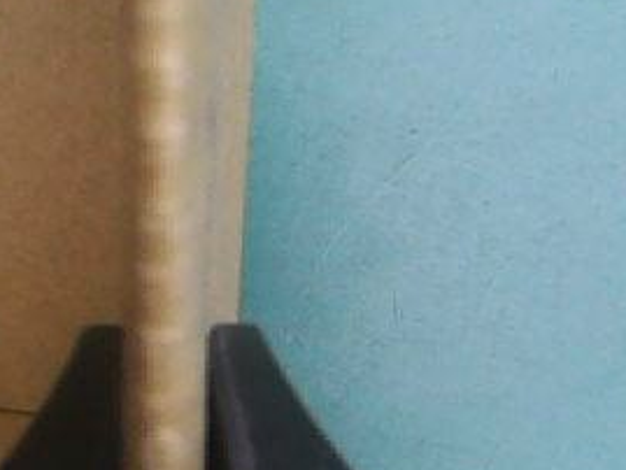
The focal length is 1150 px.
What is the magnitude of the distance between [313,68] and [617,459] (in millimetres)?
145

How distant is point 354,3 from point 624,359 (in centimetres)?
13.5

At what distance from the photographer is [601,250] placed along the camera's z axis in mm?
367

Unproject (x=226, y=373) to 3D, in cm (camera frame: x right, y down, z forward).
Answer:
(-0.8, 1.3, 10.6)

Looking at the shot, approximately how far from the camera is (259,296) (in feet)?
1.180

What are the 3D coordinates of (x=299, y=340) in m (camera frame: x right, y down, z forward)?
(-0.005, 0.032, 0.358)

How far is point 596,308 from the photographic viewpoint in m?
0.364

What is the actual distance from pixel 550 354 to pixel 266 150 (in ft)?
0.341

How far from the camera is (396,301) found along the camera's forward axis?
36.2cm

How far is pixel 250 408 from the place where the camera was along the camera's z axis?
10.1 cm

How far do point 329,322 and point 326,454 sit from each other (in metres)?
0.265

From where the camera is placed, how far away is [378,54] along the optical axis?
0.372 m

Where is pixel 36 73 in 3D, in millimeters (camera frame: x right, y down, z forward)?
(-40, -23, 162)

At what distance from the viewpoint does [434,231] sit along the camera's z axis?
365 mm

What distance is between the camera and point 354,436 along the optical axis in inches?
13.97

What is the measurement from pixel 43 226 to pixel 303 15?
21.7 cm

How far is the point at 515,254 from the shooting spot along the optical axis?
0.365 meters
